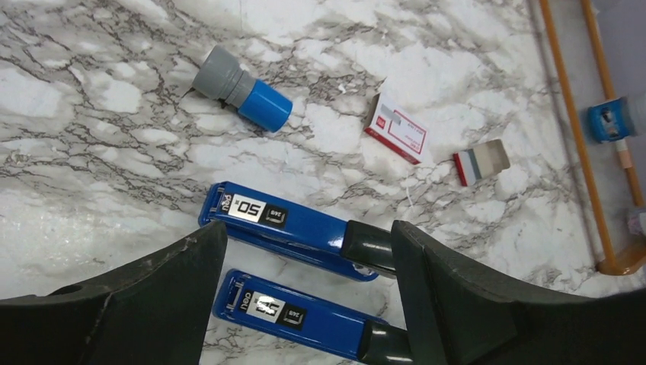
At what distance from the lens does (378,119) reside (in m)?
0.297

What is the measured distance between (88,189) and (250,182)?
0.096 m

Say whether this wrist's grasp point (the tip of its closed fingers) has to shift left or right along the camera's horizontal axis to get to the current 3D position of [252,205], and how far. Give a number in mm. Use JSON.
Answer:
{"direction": "left", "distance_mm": 37}

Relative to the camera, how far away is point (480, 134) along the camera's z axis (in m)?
0.394

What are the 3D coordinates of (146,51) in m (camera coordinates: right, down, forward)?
(-0.118, -0.089, 0.216)

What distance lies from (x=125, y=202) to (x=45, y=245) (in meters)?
0.043

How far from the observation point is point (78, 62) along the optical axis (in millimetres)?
195

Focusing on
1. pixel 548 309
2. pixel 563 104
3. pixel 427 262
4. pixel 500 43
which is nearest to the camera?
pixel 548 309

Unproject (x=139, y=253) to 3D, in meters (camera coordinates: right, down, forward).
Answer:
(-0.112, 0.040, 0.196)

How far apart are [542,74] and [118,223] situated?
0.585 metres

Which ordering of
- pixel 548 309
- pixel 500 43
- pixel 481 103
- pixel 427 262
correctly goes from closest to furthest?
pixel 548 309
pixel 427 262
pixel 481 103
pixel 500 43

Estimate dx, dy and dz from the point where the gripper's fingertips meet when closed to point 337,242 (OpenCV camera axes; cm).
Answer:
(1.5, 1.7, 6.1)

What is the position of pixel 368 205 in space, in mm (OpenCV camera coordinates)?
(37, 17, 290)

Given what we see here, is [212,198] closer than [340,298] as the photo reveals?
Yes

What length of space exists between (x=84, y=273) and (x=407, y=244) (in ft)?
0.582

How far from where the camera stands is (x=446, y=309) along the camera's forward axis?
85 mm

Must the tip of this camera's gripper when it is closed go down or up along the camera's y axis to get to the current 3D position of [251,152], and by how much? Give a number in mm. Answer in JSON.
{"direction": "up", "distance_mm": 44}

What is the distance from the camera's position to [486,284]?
0.076 m

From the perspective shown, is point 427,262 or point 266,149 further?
point 266,149

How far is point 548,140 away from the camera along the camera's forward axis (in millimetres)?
480

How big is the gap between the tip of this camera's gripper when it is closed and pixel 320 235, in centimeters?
5.9

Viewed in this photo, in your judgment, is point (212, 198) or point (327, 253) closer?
point (212, 198)

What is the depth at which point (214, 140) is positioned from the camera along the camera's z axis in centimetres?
23.0

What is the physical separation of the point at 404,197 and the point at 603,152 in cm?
45.6

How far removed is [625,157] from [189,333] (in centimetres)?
72.8

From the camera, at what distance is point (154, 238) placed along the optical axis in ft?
0.661

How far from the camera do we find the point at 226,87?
0.701 ft
